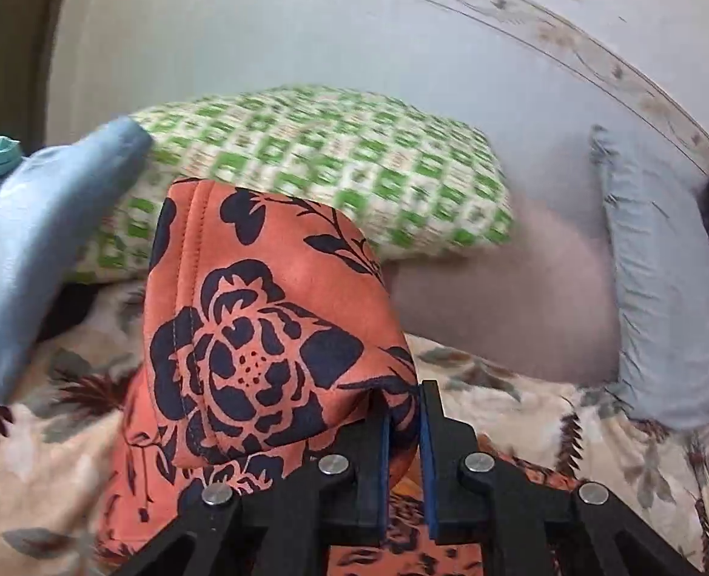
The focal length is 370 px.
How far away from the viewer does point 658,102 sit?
1.826 feet

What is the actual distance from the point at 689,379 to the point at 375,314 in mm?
671

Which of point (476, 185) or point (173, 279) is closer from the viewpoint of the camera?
point (173, 279)

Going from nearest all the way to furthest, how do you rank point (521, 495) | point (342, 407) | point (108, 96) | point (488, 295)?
point (521, 495)
point (342, 407)
point (488, 295)
point (108, 96)

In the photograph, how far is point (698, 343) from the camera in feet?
1.493

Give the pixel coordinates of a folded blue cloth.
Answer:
(30, 242)

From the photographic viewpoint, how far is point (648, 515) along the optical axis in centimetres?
34.5

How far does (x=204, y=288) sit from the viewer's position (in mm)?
111

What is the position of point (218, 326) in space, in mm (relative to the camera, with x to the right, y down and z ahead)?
(-41, 11, 105)

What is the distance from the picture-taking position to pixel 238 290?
10.9 centimetres

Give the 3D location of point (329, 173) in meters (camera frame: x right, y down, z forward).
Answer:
(-0.030, -0.125, 0.395)

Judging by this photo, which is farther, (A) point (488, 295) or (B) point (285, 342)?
(A) point (488, 295)

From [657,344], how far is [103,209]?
2.533ft

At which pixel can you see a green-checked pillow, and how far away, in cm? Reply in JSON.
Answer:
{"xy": [327, 164], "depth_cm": 39.9}

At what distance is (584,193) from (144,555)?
90.9 cm

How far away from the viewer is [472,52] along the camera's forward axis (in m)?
0.589

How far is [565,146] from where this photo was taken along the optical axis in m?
0.663

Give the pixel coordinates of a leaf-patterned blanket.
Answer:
(5,455)

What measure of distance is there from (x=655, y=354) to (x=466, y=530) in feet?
1.965

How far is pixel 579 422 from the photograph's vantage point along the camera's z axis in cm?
47.0
